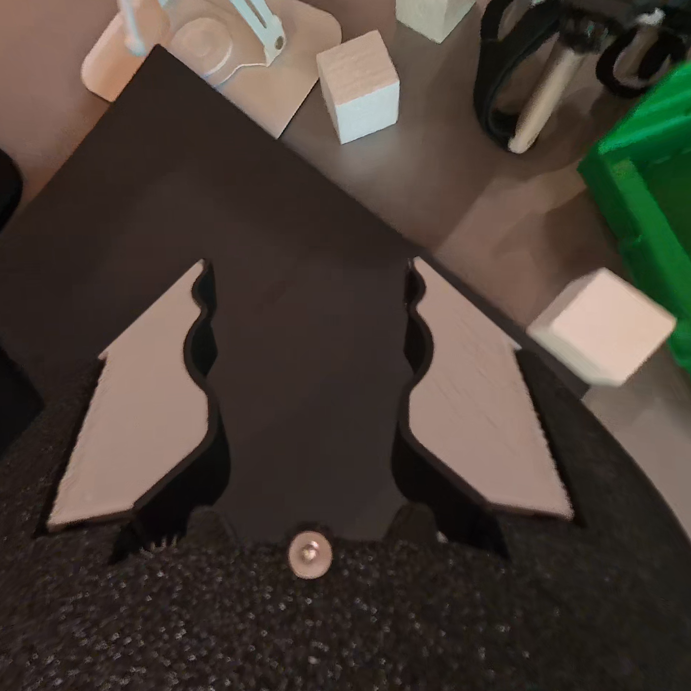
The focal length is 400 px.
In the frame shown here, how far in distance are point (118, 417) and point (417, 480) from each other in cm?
5.7

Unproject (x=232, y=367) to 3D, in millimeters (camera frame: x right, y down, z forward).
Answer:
(-88, 15, 297)

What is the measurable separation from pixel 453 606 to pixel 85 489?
0.055 m

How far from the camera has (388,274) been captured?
30.0 centimetres

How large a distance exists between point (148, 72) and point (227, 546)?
40.6 cm

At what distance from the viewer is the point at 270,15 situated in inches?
11.01

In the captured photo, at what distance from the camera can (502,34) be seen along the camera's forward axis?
27.7 centimetres

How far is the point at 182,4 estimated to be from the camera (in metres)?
0.333

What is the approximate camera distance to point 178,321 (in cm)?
9.7

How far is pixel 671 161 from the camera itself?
0.962ft

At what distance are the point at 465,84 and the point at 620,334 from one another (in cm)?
22.6

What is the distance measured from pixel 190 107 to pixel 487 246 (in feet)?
0.909

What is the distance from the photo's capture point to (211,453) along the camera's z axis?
71 millimetres

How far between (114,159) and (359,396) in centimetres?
29.4

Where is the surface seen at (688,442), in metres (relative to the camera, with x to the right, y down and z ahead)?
(0.220, 0.060, 0.286)

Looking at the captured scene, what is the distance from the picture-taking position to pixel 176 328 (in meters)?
0.095

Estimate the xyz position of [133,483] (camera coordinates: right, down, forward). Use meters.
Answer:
(-0.035, 0.022, 0.064)

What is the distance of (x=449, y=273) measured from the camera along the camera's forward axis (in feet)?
0.972
